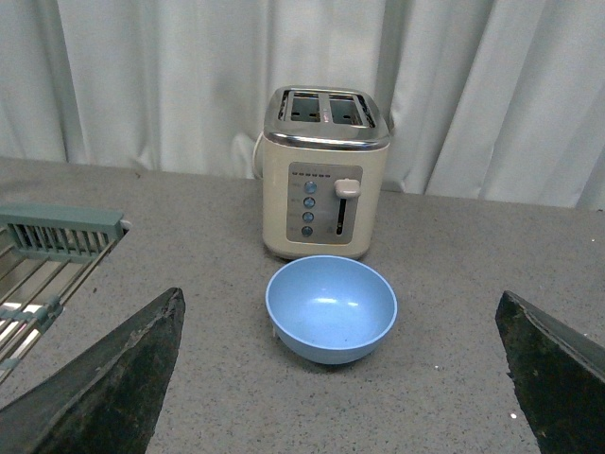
**Question:** How far is point (555, 375) from where the picture was taken?
**Answer:** Roughly 7.8 centimeters.

**Question:** Where in the image can you see the dish rack? Answer 'unknown' if you can't see it.
**Answer:** (43, 260)

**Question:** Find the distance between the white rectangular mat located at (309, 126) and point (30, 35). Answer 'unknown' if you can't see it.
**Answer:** unknown

